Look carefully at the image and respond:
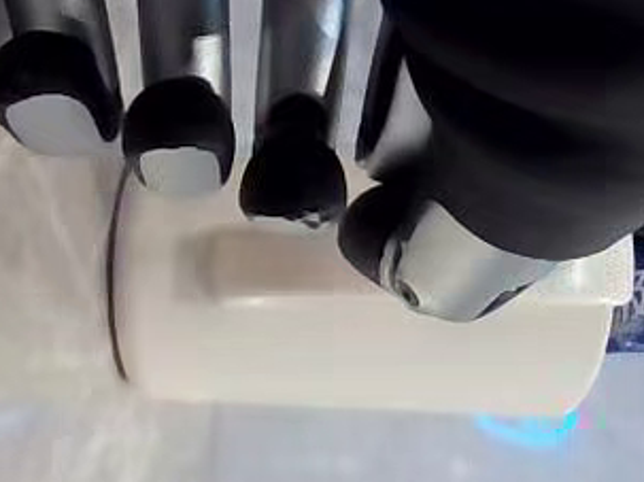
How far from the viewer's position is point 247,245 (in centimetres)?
14.8

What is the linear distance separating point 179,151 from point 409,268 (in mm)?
38

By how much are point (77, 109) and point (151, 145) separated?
0.012 m

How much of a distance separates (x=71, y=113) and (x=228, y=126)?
0.080 ft

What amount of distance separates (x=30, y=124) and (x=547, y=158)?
6.6cm

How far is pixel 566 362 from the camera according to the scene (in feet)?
0.495

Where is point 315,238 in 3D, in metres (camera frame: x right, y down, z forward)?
(-0.002, 0.000, 0.148)

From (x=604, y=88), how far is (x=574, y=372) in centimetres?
11.1

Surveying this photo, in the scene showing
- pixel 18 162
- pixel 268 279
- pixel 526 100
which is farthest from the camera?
pixel 268 279

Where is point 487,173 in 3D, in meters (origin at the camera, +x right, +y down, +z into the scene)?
(0.016, -0.007, 0.068)

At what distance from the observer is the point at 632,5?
0.166 feet

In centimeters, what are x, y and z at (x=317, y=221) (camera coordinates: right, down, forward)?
(-0.1, -0.3, 9.9)

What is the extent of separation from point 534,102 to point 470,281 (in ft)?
0.121

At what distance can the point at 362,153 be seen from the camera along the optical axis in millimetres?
98

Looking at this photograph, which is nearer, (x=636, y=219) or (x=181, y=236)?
(x=636, y=219)

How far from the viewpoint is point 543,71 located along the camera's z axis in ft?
0.184

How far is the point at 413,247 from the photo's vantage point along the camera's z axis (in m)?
0.092

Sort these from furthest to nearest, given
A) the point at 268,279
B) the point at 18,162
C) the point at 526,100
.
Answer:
the point at 268,279 → the point at 18,162 → the point at 526,100

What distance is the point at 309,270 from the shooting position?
14.7 cm

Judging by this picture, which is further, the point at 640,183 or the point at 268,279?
the point at 268,279

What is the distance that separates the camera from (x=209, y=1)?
103 mm

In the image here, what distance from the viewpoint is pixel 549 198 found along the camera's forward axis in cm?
6.9
